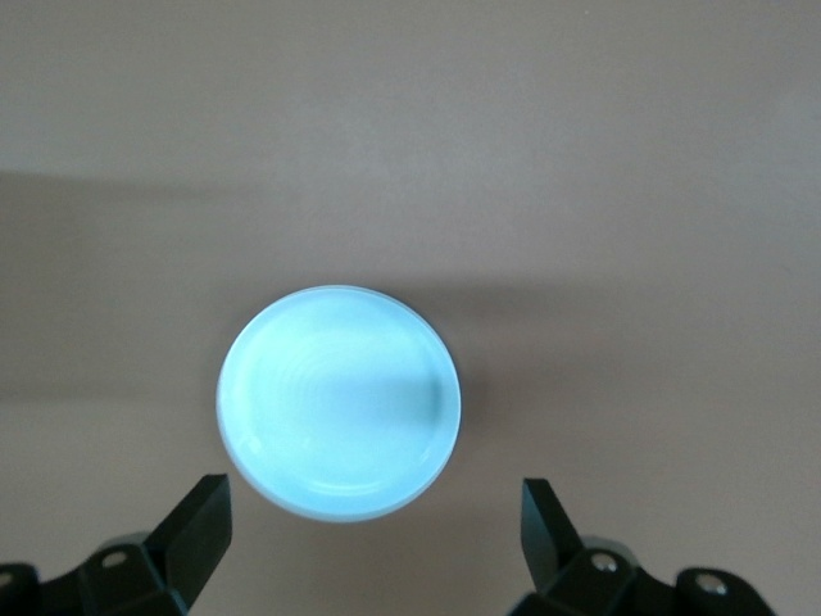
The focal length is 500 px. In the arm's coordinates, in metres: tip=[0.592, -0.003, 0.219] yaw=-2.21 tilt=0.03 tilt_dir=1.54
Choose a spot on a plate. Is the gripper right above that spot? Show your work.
Plate: pixel (340, 404)
Spot straight below the gripper: (403, 350)
Error right in the picture ≈ -0.050 m
Error up in the picture ≈ -0.043 m
Picture right, in the arm's axes = (cos(yaw), sin(yaw)) = (cos(-2.21), sin(-2.21)) = (-0.597, -0.803)
Picture up, in the arm's axes = (-sin(yaw), cos(yaw)) = (0.803, -0.597)
Move = error right · picture right + error up · picture up = -0.050 · (-0.597, -0.803) + (-0.043) · (0.803, -0.597) = (-0.005, 0.066) m
Target = tip + move = (0.592, -0.003) + (-0.005, 0.066) = (0.587, 0.063) m
Length of the move = √((-0.005)² + 0.066²) = 0.066 m
Lined up (within 0.02 m)? 0.066 ≥ 0.02, so no
